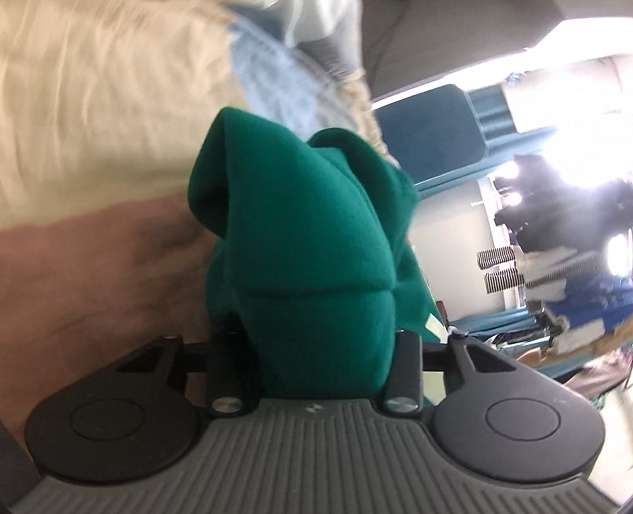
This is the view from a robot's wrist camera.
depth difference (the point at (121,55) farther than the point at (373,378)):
2.8 in.
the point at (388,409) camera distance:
2.4 in.
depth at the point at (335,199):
2.9 in.
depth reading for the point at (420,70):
43.8 in.
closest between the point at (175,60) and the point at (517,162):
The point at (175,60).
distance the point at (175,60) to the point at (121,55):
2.2 in.
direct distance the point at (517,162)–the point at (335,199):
76.6 in.
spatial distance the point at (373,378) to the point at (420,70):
55.7 in.
